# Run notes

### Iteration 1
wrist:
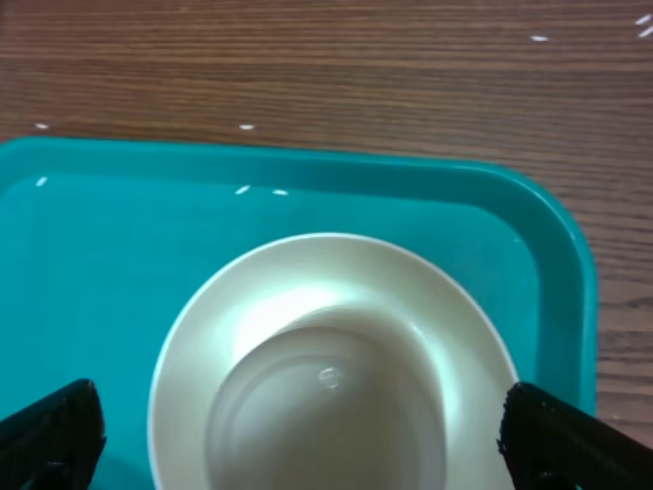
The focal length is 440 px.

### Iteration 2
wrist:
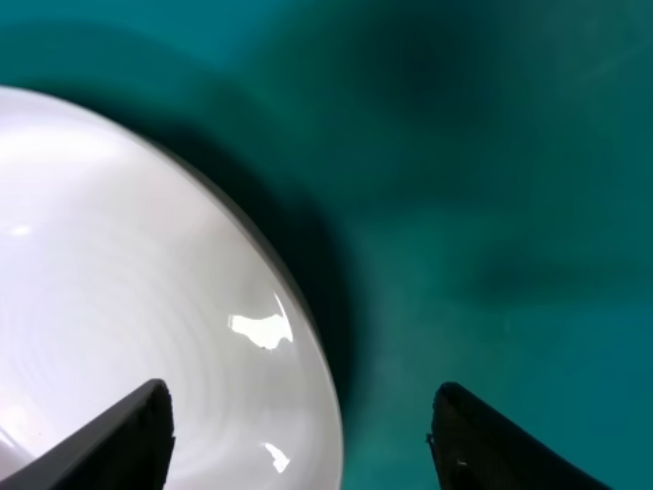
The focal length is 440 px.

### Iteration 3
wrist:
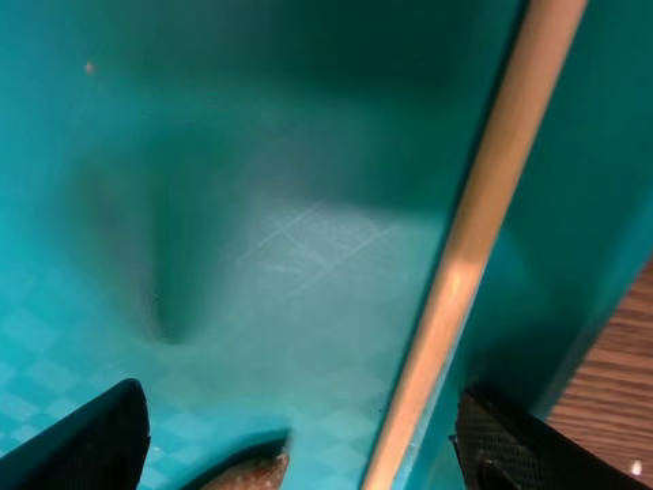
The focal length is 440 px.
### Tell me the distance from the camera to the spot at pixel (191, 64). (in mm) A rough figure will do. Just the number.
66

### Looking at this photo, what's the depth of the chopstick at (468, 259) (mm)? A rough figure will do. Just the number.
81

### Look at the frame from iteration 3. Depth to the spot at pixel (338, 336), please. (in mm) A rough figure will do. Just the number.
96

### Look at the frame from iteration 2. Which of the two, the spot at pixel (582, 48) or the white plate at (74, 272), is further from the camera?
white plate at (74, 272)

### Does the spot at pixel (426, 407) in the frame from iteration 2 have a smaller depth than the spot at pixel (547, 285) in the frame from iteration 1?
Yes.

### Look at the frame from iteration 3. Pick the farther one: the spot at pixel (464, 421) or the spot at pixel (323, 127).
spot at pixel (464, 421)

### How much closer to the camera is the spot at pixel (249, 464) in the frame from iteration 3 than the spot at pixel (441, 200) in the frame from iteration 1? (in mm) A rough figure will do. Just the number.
69

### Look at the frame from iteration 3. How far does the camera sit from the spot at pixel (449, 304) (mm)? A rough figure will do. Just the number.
87

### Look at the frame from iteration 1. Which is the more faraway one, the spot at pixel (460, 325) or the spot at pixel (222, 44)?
spot at pixel (222, 44)

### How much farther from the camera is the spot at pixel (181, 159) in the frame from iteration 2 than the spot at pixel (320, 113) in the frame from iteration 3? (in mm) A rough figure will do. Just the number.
51

